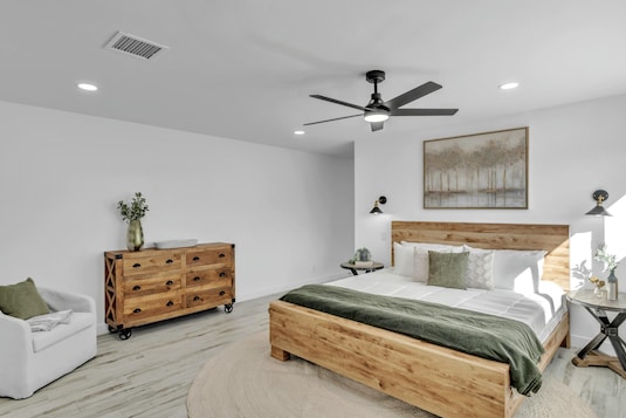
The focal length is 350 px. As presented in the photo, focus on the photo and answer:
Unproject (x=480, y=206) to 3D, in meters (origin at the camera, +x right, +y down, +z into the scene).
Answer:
(2.02, -0.03, 4.31)

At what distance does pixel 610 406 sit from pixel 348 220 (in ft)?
16.8

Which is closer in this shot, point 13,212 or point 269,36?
point 269,36

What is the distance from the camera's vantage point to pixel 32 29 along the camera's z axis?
2.08 meters

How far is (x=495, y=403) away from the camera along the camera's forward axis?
2.01 meters

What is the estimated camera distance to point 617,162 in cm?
347

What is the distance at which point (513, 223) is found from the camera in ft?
13.4

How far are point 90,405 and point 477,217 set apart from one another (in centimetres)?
427

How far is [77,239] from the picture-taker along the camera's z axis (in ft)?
13.0

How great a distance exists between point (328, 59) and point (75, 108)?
9.63ft

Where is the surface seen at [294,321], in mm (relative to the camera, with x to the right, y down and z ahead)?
(-169, 1001, 3161)

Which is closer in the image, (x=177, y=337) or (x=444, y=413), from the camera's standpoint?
(x=444, y=413)

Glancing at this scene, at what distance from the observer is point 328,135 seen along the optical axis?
508cm

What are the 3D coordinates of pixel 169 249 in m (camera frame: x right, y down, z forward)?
(-1.76, 0.50, 4.31)

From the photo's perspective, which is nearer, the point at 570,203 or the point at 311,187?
the point at 570,203

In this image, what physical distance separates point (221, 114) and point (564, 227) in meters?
3.89

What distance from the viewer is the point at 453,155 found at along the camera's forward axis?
4.52 meters

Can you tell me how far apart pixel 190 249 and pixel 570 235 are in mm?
4315

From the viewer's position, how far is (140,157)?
448 centimetres

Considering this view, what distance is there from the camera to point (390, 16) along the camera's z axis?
1.98m

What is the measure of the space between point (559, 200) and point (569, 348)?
151cm

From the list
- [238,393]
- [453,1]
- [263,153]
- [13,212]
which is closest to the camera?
[453,1]

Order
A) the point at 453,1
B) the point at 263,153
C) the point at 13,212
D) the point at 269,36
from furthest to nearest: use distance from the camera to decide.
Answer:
1. the point at 263,153
2. the point at 13,212
3. the point at 269,36
4. the point at 453,1
